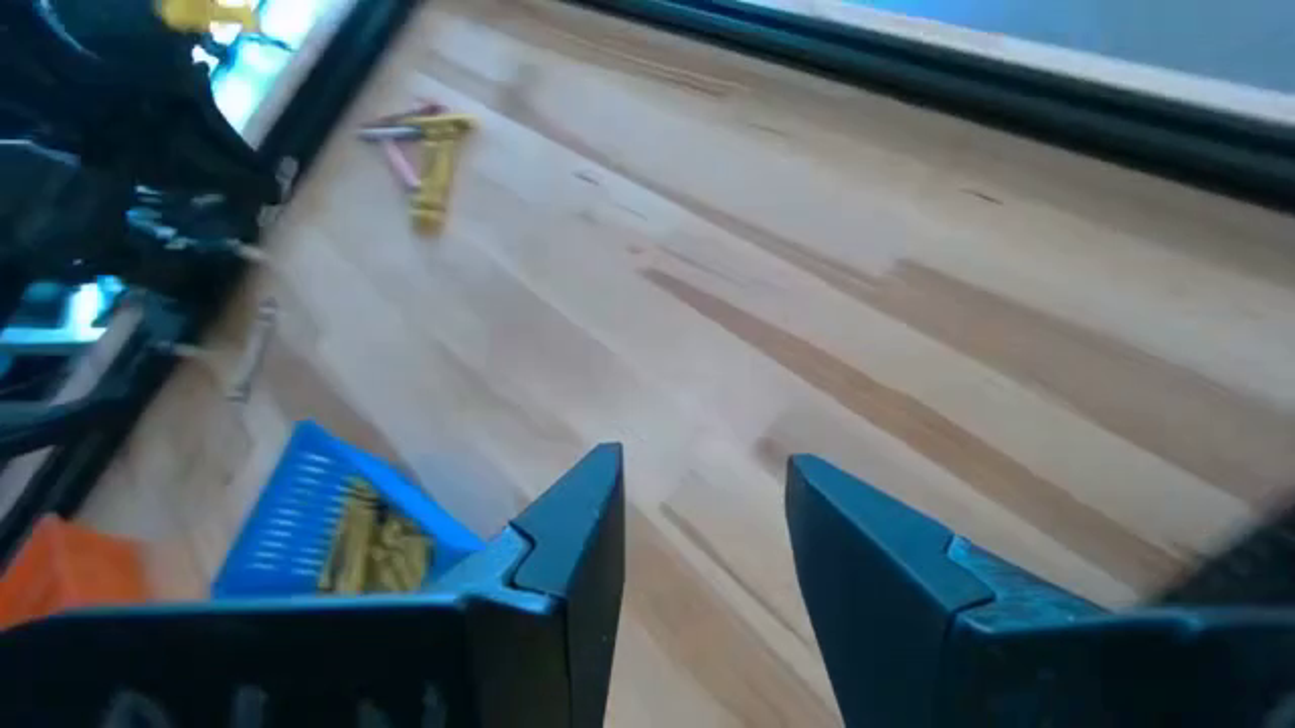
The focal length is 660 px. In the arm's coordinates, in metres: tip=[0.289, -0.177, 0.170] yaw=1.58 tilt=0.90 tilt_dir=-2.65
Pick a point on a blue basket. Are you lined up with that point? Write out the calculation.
Blue basket: at (276, 563)
Where the gripper would land if it went straight down: (922, 572)
Offset right in the picture: about -0.357 m
Offset up in the picture: about 0.016 m
Picture right, in the arm's axes = (cos(yaw), sin(yaw)) = (cos(1.58), sin(1.58)) = (-0.009, 1.000)
Picture up, in the arm's axes = (-sin(yaw), cos(yaw)) = (-1.000, -0.009)
Move = offset right * picture right + offset up * picture up = -0.357 * (-0.009, 1.000) + 0.016 * (-1.000, -0.009) = (-0.013, -0.357) m
New position = tip + move = (0.289, -0.177) + (-0.013, -0.357) = (0.276, -0.534) m
Length of the move = sqrt((-0.013)^2 + (-0.357)^2) = 0.357 m
Lined up (within 0.02 m)? 0.357 >= 0.02, so no
